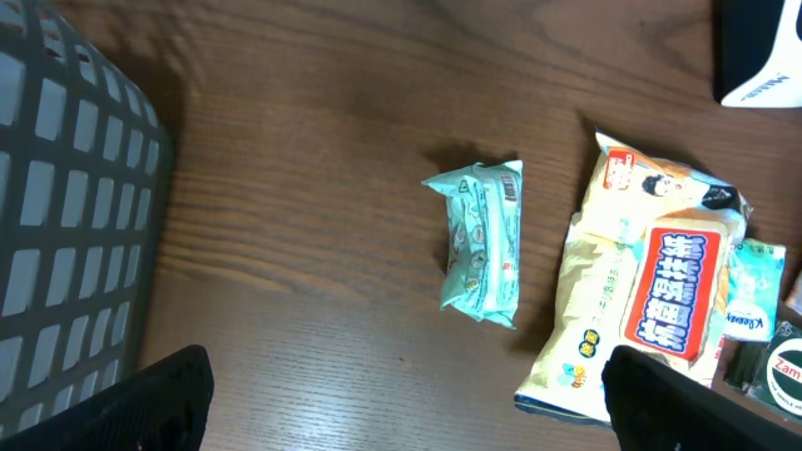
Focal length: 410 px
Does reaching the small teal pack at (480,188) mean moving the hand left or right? right
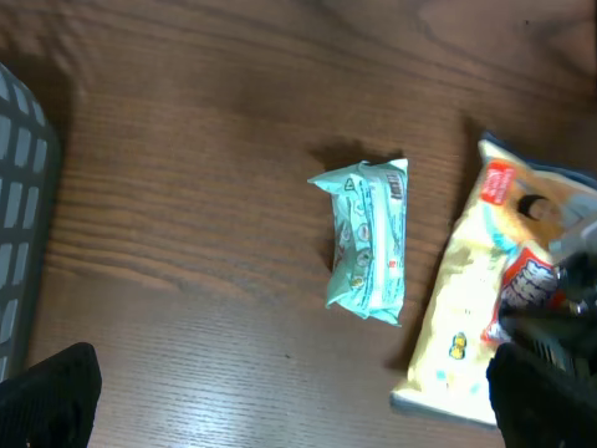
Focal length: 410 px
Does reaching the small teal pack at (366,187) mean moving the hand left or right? right
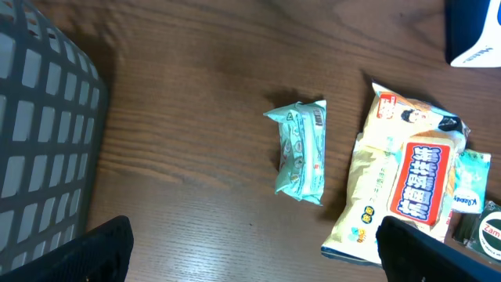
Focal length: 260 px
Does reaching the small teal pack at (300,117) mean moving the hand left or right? right
